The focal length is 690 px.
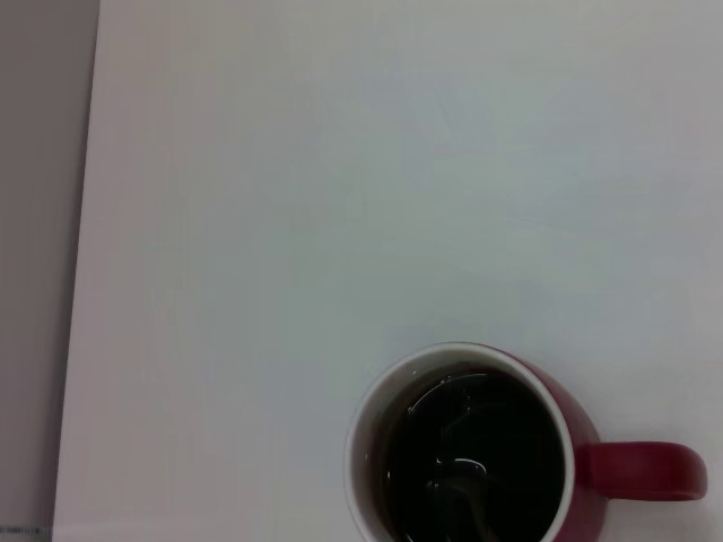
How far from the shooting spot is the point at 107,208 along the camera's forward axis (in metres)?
0.441

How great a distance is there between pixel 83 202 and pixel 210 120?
10.1 centimetres

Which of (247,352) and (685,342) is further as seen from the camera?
(247,352)

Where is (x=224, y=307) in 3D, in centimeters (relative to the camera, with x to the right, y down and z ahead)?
(-7.2, 1.9, 38.3)

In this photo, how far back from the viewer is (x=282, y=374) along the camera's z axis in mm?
356

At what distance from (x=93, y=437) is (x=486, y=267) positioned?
0.235 m

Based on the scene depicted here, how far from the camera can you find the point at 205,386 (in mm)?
371

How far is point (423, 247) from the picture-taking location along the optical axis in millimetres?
351

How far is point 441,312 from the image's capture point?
0.335m

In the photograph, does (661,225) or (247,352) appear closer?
(661,225)

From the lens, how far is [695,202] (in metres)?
0.310

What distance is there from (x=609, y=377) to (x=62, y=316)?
1.046 ft

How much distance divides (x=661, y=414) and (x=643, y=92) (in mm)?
155

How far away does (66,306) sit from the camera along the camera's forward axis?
0.433m

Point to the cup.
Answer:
(583,435)

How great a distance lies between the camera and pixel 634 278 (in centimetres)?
30.8

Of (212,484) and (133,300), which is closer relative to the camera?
(212,484)

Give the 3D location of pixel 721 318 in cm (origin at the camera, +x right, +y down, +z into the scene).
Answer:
(15.3, 1.9, 29.0)
